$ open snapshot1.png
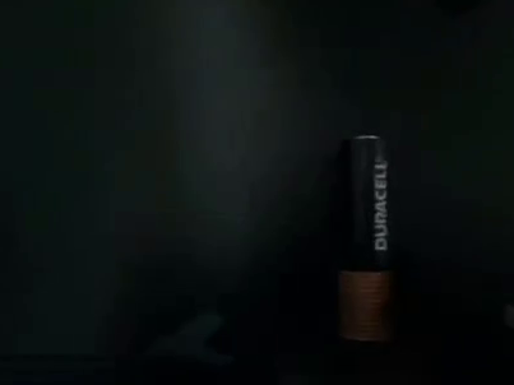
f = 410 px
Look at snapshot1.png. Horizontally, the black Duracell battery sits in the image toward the right.
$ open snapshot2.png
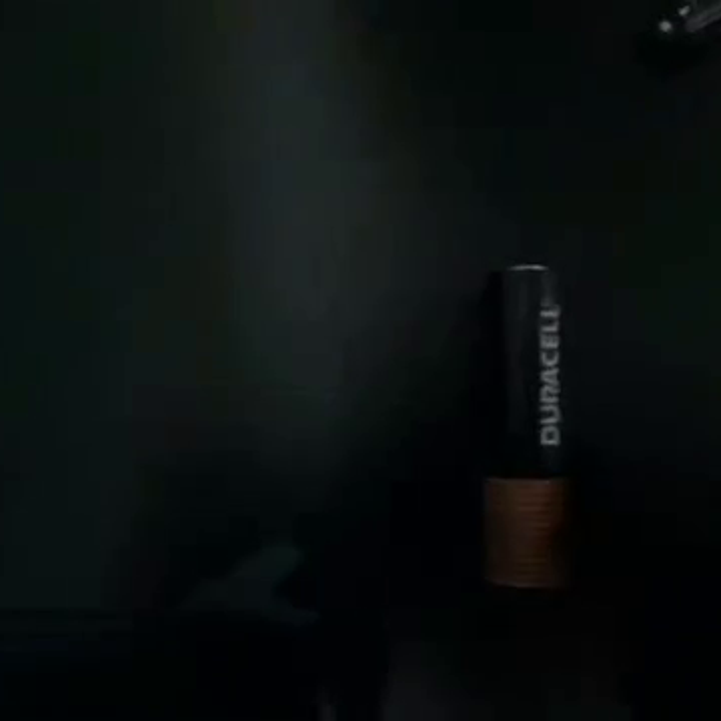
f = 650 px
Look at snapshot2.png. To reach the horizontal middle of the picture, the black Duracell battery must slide left.
